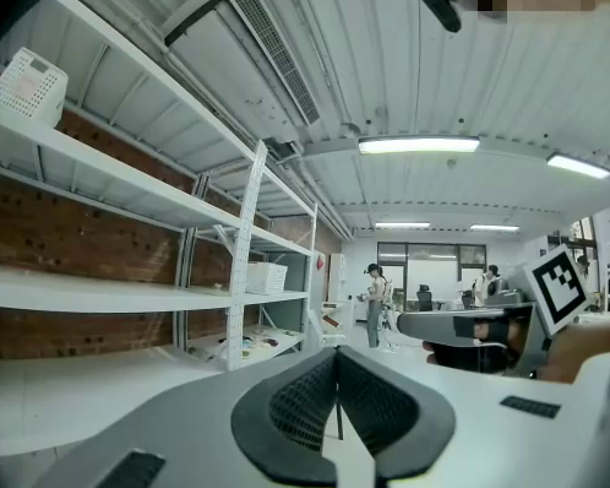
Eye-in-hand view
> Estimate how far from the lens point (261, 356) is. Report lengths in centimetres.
~111.5 cm
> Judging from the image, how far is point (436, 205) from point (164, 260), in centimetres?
~415.4 cm
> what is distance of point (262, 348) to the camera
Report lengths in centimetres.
~123.7 cm
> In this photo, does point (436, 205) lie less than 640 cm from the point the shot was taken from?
yes
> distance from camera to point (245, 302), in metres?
~1.027 m
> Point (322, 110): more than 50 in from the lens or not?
yes
